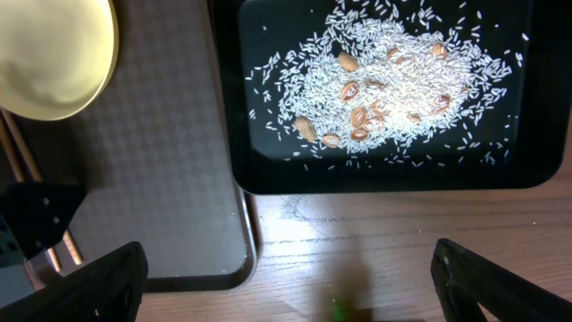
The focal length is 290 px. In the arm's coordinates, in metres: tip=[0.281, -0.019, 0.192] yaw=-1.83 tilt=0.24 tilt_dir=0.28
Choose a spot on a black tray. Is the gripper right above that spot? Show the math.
Black tray: pixel (539, 84)
Where the gripper would land: (309, 150)
Gap right in the image ≈ 0.192 m
Gap up in the image ≈ 0.064 m
Image right, in the arm's axes = (cos(yaw), sin(yaw)) = (cos(-1.83), sin(-1.83)) = (-0.256, -0.967)
Image up, in the arm's axes = (-sin(yaw), cos(yaw)) = (0.967, -0.256)
Move = gap right * image right + gap up * image up = 0.192 * (-0.256, -0.967) + 0.064 * (0.967, -0.256) = (0.013, -0.202) m
Goal = tip + move = (0.281, -0.019) + (0.013, -0.202) = (0.294, -0.221) m
Distance to move = sqrt(0.013^2 + (-0.202)^2) = 0.202 m
Lined up (within 0.02 m)? 0.202 >= 0.02, so no
